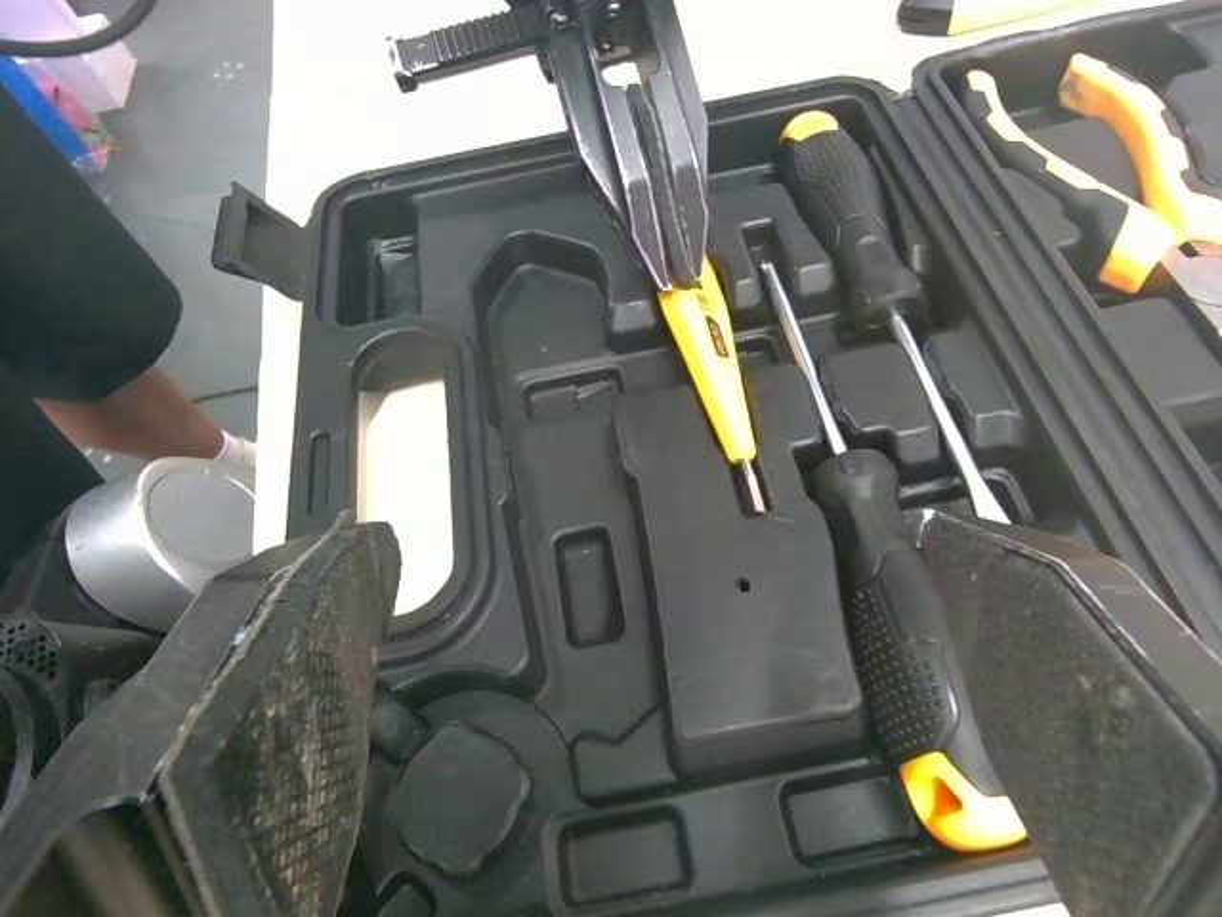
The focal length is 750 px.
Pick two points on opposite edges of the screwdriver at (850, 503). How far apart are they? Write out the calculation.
True size ≈ 15.4 cm
Opposite edges: (765, 265), (975, 851)
Apparent size = √((975 - 765)² + (851 - 265)²) = 622 px
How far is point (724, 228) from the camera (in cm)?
22.5
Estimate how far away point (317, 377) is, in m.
0.202
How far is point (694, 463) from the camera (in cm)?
18.5
